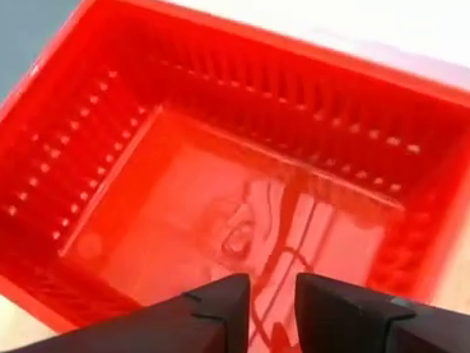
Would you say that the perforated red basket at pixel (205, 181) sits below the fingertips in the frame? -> No.
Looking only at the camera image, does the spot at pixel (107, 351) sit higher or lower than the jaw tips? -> The spot at pixel (107, 351) is lower in the camera image.
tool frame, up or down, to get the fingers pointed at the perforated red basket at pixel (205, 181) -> Shift down.
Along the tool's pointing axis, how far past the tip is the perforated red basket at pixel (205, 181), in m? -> It's 0.247 m.
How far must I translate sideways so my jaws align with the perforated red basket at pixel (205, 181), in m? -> 0.036 m to the left, roughly.
